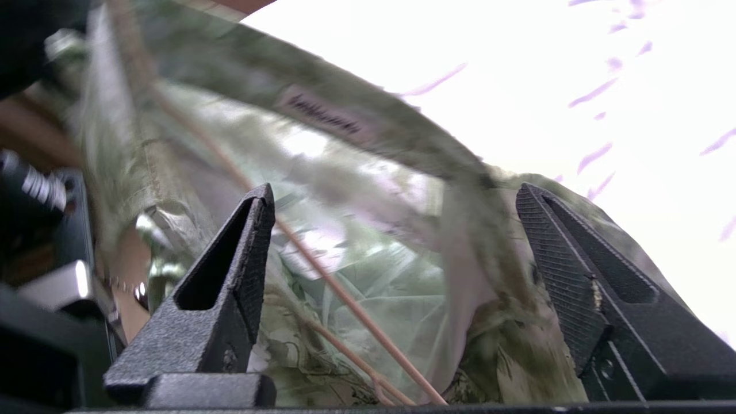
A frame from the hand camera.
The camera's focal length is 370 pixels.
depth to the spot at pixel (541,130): 409 mm
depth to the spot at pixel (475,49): 502 mm
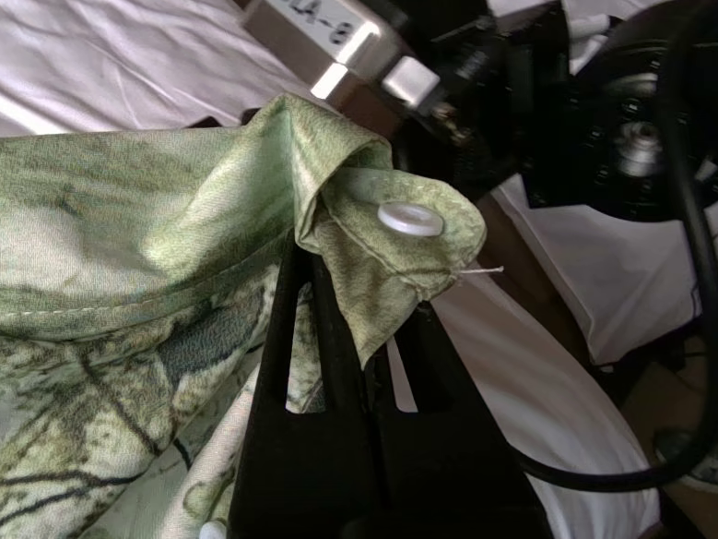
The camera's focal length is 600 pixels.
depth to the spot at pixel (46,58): 520 mm
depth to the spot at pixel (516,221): 1157 mm
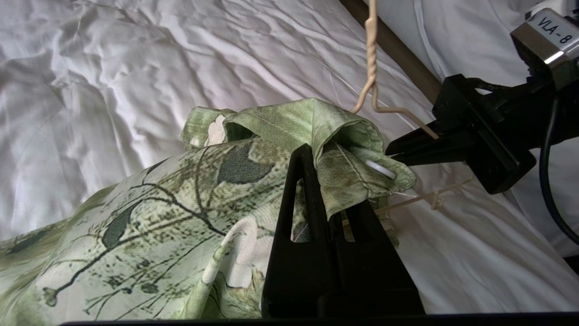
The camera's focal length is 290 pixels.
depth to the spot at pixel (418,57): 1186 mm
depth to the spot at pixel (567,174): 846 mm
